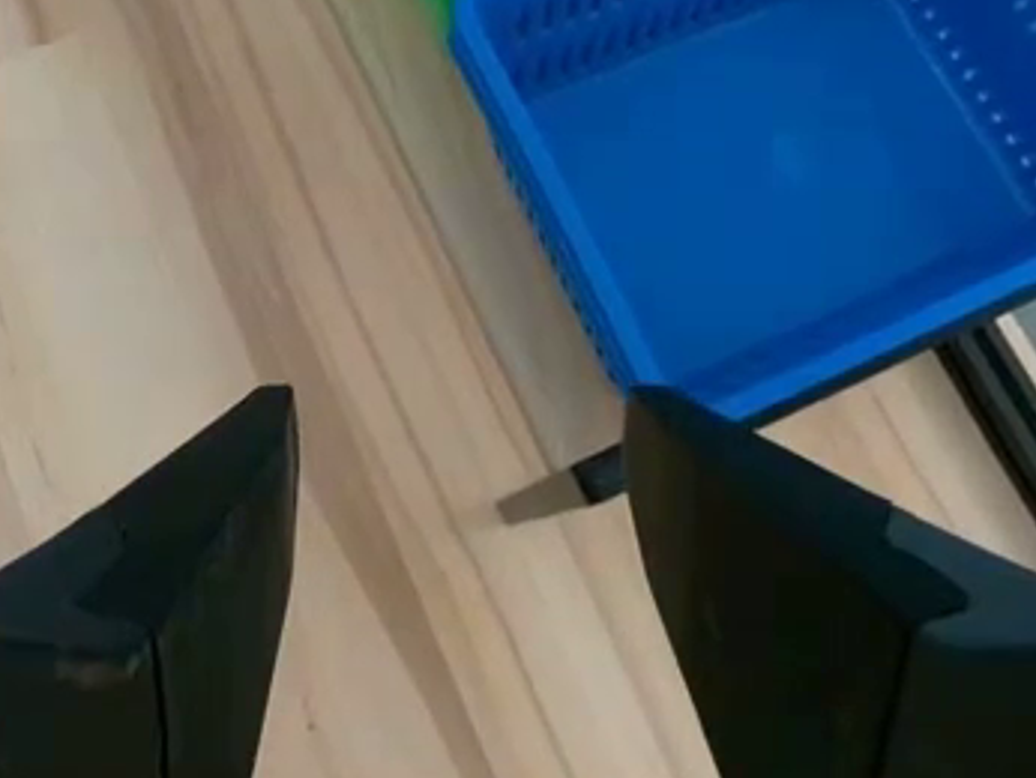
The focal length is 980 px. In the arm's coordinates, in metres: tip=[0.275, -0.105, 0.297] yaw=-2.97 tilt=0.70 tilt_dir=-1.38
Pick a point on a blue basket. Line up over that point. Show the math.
Blue basket: at (869, 130)
Going straight down, the gripper lands at: (420, 550)
Error right in the image: about 0.126 m
Error up in the image: about 0.107 m
Image right, in the arm's axes = (cos(yaw), sin(yaw)) = (cos(-2.97), sin(-2.97)) = (-0.985, -0.171)
Image up, in the arm's axes = (-sin(yaw), cos(yaw)) = (0.171, -0.985)
Move = error right * image right + error up * image up = 0.126 * (-0.985, -0.171) + 0.107 * (0.171, -0.985) = (-0.106, -0.127) m
Goal = tip + move = (0.275, -0.105) + (-0.106, -0.127) = (0.169, -0.232) m
Distance to move = sqrt((-0.106)^2 + (-0.127)^2) = 0.165 m
Lined up before moving (within 0.02 m)? 0.165 >= 0.02, so no
